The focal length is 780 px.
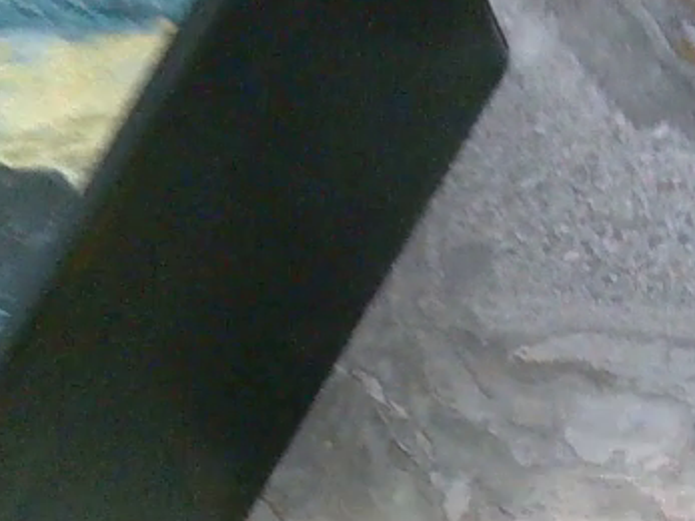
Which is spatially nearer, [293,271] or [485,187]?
[293,271]

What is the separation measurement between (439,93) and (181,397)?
0.08 metres

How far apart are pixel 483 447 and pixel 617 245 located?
0.169ft

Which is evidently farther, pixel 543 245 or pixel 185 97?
pixel 543 245

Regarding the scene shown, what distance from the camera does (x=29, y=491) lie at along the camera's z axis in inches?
4.80

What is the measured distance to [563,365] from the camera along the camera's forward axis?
159 millimetres

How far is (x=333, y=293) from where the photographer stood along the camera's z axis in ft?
0.56

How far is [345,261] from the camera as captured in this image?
0.17 meters

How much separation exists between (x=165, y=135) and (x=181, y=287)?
2.7cm

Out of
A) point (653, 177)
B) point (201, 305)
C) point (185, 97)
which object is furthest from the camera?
point (653, 177)

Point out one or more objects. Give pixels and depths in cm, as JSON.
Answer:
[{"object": "box", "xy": [177, 251], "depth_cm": 12.7}]

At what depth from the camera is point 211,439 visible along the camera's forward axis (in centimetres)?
15.6

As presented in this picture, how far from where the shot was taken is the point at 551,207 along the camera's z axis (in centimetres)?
17.1

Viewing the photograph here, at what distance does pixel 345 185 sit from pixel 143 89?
2.04 inches

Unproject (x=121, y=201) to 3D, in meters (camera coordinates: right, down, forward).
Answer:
(-0.032, -0.008, 0.115)

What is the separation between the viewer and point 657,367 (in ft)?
0.49

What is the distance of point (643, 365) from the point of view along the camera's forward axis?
0.15 meters

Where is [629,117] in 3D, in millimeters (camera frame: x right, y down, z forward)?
(62, -31, 170)
